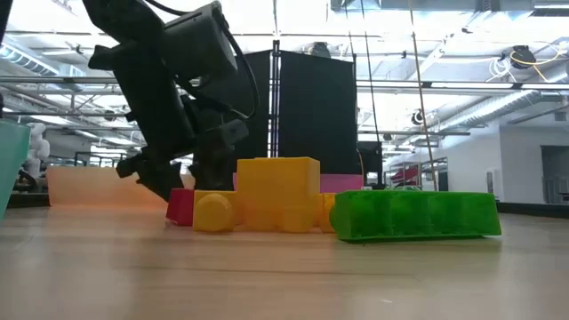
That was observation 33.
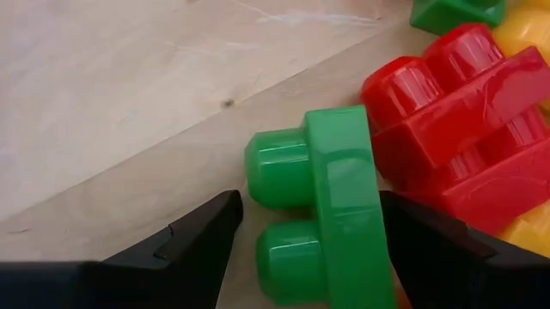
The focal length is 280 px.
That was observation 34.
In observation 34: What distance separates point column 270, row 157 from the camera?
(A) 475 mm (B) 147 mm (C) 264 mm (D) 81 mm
D

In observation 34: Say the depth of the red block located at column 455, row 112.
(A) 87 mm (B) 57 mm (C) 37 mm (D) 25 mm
A

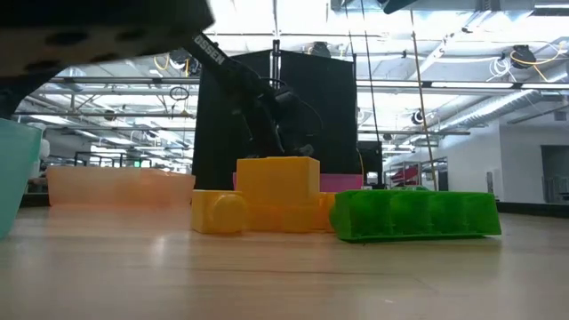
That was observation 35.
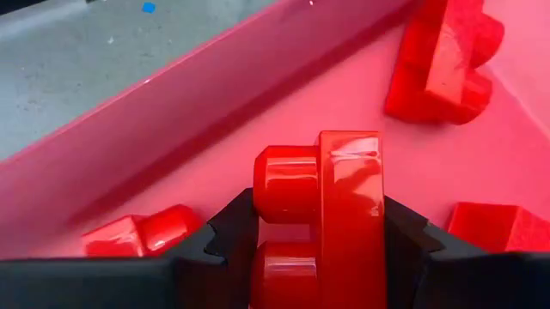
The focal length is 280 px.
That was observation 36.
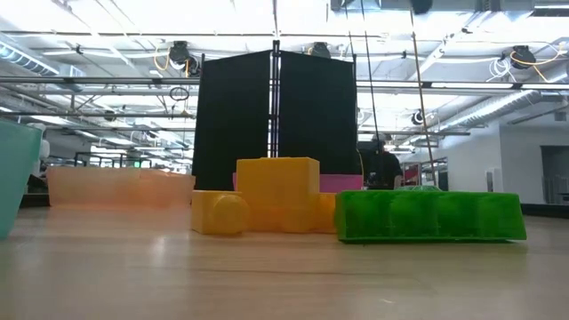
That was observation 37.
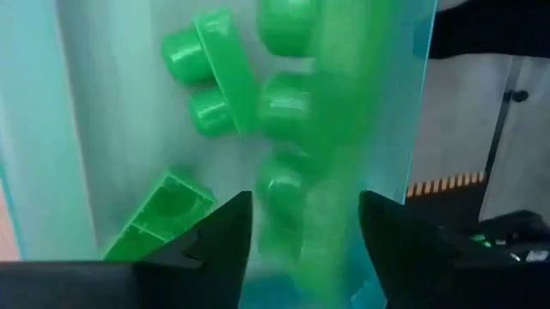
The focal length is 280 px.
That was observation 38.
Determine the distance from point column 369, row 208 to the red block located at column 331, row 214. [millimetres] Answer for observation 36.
11 mm

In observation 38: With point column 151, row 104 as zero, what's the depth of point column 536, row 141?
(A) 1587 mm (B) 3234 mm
A

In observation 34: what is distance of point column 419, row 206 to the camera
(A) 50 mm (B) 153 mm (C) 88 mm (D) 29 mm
C

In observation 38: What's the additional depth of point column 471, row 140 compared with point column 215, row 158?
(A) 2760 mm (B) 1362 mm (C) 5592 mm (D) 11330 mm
B

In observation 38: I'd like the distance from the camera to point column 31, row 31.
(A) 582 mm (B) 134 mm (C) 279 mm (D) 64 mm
B

